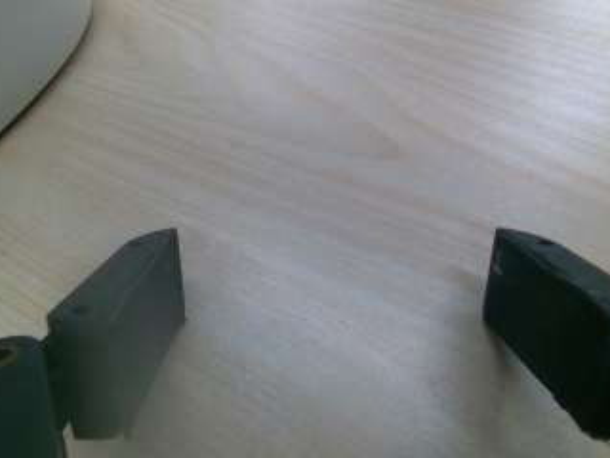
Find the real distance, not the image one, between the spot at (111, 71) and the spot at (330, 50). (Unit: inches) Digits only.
3.3

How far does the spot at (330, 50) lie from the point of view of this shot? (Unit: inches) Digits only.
6.3

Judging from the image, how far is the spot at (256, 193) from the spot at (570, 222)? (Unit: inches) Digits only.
3.8

